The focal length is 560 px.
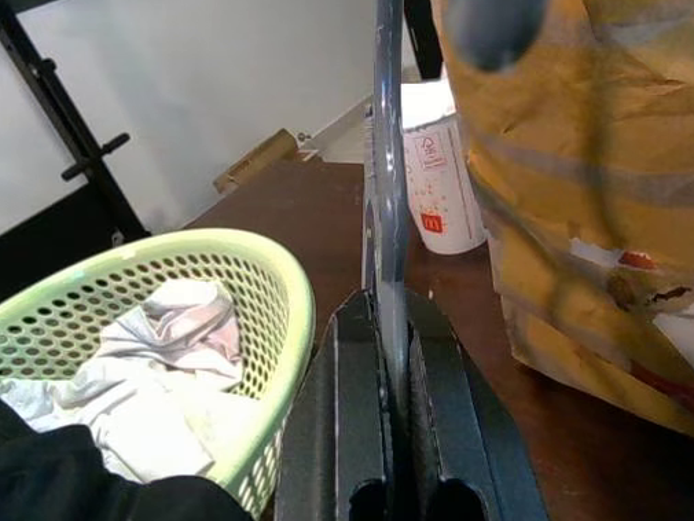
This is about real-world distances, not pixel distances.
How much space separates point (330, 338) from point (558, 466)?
0.245 m

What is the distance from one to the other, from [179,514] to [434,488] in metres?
0.185

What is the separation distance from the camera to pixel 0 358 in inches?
16.20

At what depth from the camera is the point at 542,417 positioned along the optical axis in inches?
12.30

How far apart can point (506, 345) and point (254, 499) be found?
18.2cm

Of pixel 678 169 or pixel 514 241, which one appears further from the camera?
pixel 514 241

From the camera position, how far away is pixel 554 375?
303 millimetres

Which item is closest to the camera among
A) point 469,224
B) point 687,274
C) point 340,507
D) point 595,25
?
point 340,507

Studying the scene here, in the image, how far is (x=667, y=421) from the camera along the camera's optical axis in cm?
25.1

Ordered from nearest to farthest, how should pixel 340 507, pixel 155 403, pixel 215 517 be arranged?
pixel 340 507
pixel 215 517
pixel 155 403

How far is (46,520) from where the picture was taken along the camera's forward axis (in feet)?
0.792

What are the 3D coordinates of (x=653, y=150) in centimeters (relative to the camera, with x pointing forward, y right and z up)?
(16.0, 8.8, 3.2)

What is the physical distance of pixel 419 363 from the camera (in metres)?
0.080

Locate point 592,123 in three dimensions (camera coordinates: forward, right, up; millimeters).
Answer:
(170, 76, 42)

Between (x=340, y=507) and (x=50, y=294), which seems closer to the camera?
(x=340, y=507)

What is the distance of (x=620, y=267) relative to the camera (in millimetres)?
201

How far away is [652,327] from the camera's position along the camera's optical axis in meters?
0.211

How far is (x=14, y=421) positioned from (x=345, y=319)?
363mm

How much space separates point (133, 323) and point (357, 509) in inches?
15.19

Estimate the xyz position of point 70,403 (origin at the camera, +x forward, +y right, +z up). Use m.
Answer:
(0.396, -0.193, -0.099)

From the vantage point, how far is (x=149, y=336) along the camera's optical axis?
16.27 inches

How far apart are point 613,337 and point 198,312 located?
279 millimetres

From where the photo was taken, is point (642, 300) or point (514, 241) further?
point (514, 241)
